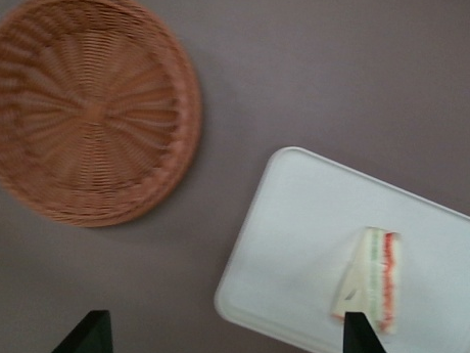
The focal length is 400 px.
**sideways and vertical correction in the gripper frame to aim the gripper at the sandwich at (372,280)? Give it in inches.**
6.9 right, then 5.6 down

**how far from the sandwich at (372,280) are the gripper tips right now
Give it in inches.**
17.4

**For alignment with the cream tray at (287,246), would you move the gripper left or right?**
right

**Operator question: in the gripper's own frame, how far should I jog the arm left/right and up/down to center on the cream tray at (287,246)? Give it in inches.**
2.1 right, then 3.7 down

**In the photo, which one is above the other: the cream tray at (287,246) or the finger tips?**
the cream tray at (287,246)

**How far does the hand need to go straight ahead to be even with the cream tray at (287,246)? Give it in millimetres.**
387

